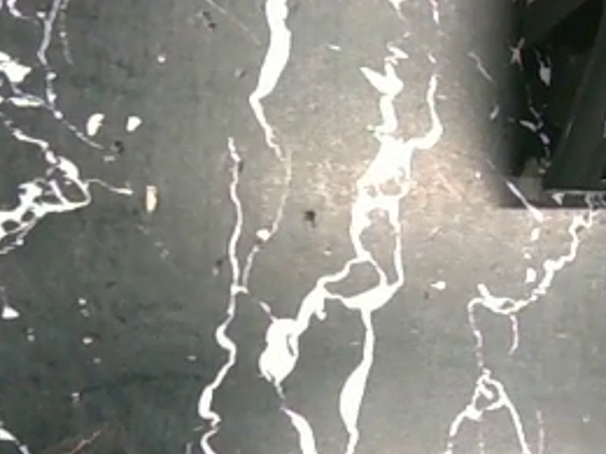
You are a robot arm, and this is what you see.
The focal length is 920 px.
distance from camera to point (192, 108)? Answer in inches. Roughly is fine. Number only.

12

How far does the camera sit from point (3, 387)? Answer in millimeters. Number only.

294

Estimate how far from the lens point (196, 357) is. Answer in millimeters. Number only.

299

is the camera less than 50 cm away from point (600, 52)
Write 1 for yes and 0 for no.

1

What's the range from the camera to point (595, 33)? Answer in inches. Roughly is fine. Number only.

10

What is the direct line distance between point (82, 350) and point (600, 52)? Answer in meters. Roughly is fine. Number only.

0.18

